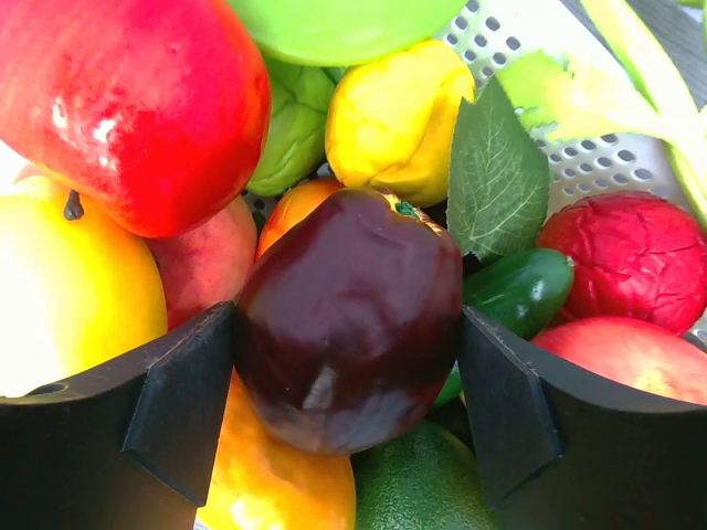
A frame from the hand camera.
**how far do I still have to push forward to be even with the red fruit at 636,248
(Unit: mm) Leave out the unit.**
21

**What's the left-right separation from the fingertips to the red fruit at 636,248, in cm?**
right: 10.3

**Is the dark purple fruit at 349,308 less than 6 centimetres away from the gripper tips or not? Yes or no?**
Yes.

